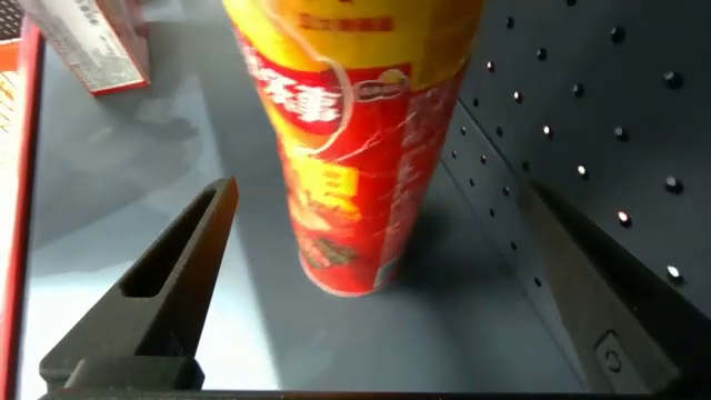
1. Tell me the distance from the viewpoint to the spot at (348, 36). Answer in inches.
Its depth is about 3.0 in.
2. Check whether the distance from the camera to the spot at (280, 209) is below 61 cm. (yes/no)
yes
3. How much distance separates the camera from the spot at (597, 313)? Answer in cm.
The spot at (597, 313) sits about 8.1 cm away.
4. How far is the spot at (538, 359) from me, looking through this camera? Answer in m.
Looks like 0.212 m.
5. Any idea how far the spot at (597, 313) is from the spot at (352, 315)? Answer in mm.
Estimated: 162 mm.
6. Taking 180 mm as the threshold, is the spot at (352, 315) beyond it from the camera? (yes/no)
yes
